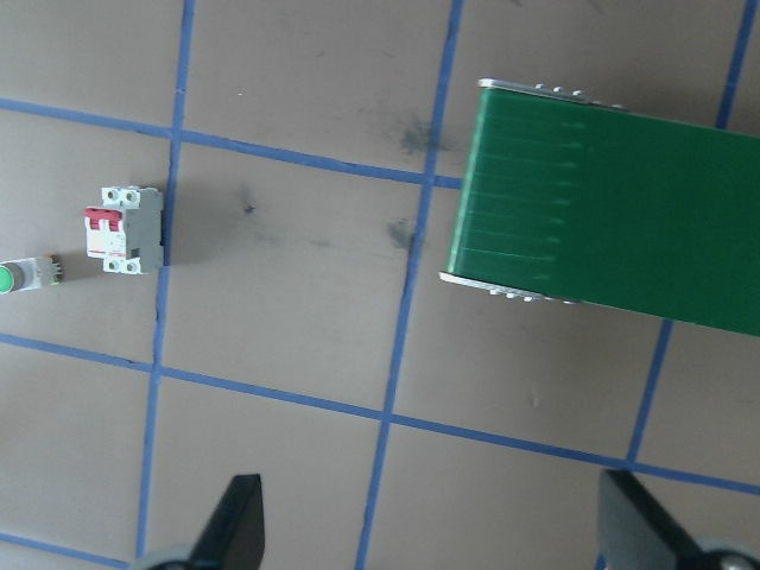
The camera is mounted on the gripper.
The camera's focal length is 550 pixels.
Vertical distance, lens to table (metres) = 0.514
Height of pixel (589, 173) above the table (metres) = 0.069
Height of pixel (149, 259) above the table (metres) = 0.026
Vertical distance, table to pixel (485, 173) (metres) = 0.070
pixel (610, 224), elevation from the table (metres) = 0.069
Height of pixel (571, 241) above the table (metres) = 0.070
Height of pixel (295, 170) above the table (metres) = 0.000
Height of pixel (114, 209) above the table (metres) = 0.065
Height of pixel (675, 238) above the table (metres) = 0.069
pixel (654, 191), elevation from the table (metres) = 0.069
